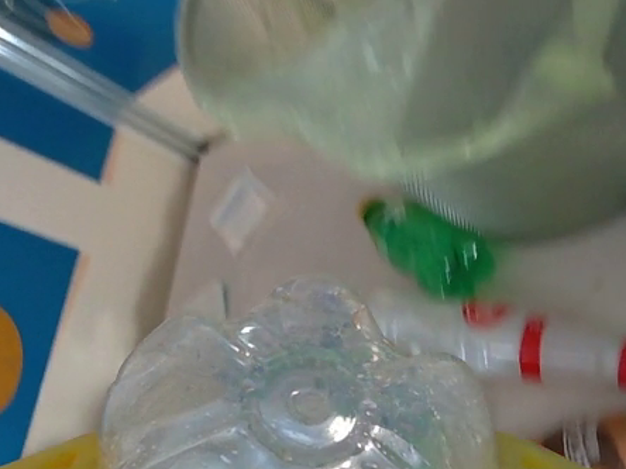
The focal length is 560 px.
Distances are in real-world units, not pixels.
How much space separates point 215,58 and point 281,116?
12.8cm

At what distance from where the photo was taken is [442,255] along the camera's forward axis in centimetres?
44.0

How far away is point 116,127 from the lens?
0.869 meters

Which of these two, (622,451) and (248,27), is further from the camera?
(248,27)

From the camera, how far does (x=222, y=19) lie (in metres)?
0.388

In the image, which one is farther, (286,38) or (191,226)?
(191,226)

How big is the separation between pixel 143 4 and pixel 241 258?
13.13 inches

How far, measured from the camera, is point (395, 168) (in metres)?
0.294

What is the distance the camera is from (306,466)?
65 mm

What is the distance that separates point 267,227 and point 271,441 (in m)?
0.647

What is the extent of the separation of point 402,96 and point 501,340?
0.692 ft

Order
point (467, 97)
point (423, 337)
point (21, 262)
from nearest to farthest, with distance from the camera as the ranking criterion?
1. point (467, 97)
2. point (423, 337)
3. point (21, 262)

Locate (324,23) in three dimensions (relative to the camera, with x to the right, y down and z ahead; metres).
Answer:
(0.009, -0.168, 0.452)

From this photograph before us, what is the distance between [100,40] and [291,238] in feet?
1.246

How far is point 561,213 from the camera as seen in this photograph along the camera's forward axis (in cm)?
38.6

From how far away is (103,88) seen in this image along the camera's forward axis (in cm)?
83.2

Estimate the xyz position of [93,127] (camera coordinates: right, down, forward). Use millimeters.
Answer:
(-334, -163, 840)

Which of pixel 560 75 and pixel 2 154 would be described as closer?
pixel 560 75

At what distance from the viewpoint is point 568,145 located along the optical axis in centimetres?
32.0

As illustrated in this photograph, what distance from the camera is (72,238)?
0.784m

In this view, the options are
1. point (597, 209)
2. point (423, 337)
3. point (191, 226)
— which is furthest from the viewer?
point (191, 226)

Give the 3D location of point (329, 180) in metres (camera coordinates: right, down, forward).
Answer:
(0.019, -0.062, 0.658)

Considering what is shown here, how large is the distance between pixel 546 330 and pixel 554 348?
1.4 cm
